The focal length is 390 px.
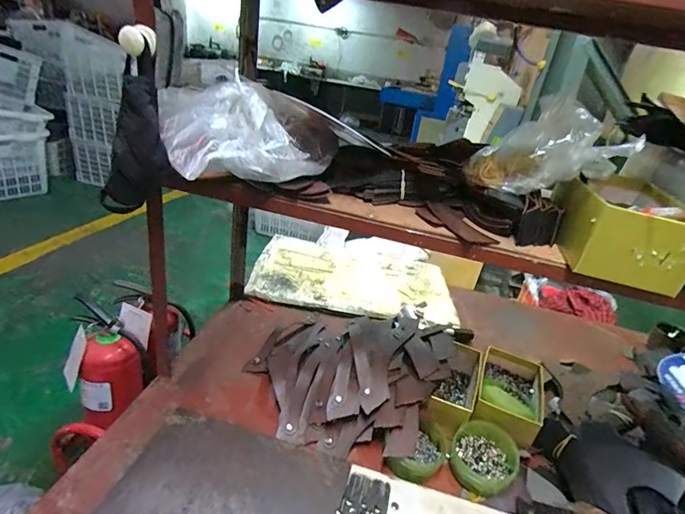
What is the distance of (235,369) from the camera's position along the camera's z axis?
2.520ft

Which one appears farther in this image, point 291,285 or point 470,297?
point 470,297

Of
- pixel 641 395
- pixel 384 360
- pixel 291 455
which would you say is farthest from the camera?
pixel 641 395

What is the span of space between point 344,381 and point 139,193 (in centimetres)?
43.1

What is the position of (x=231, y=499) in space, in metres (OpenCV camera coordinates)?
(-0.148, 0.323, 0.524)

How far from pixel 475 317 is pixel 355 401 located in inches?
20.82

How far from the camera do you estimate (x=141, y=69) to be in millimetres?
478

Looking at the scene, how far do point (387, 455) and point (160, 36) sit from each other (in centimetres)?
65.8

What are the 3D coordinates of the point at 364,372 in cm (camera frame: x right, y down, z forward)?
(3.8, 19.8, 67.4)

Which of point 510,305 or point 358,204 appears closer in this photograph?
point 358,204

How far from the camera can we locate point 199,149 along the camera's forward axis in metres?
0.459

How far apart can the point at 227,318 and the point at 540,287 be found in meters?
1.187

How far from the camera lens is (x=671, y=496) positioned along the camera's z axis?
53.5 cm

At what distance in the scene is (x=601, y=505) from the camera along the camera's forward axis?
56.3 centimetres

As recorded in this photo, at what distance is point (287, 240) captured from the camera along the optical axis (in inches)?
47.76

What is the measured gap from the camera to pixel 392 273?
3.779ft

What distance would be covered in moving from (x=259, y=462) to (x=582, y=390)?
676 mm

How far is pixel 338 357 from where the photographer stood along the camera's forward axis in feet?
2.295

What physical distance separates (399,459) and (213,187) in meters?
0.507

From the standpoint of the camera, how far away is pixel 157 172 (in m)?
0.518

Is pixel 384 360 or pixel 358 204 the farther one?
pixel 384 360

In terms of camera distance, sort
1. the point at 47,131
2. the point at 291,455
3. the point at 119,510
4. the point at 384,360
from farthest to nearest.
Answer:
the point at 47,131 > the point at 384,360 > the point at 291,455 > the point at 119,510

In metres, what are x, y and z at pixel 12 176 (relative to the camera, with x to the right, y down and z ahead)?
(-1.762, -0.428, 2.115)
